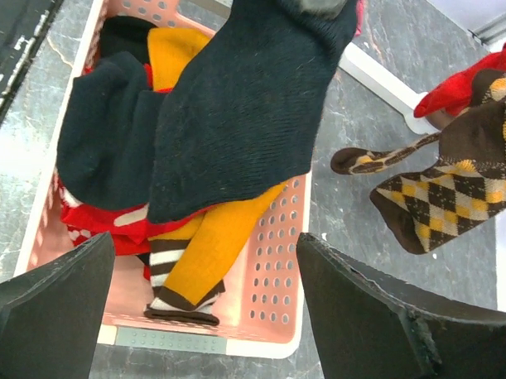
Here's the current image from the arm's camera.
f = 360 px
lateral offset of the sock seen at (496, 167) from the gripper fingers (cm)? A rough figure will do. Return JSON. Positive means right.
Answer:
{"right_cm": 23}
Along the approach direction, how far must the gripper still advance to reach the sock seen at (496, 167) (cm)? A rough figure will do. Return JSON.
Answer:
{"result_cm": 11}
